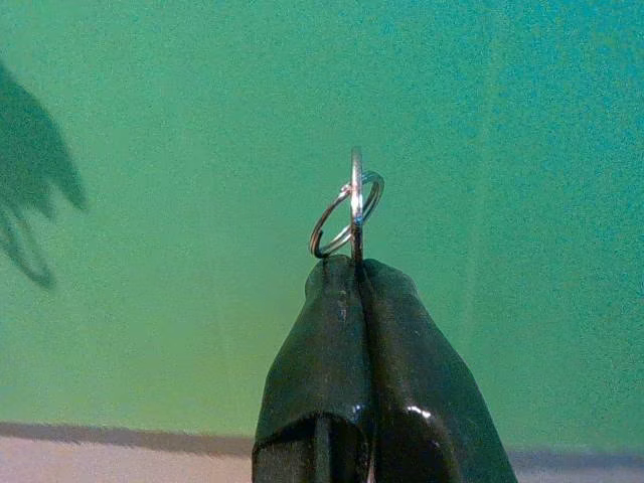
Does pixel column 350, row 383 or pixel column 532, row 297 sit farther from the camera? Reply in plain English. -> Farther: pixel column 532, row 297
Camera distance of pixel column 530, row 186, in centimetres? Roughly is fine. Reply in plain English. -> About 19 cm.
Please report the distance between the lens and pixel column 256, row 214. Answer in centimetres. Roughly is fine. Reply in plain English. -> Approximately 20 cm.
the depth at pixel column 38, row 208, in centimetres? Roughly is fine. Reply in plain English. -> About 21 cm from the camera.
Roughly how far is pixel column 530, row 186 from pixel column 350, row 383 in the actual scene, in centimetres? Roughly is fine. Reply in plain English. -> ~16 cm
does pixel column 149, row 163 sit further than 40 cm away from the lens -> Nope.
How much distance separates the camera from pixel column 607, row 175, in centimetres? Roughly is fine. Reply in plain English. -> About 18 cm.
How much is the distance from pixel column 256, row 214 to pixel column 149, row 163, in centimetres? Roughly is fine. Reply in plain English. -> Estimated: 6 cm.
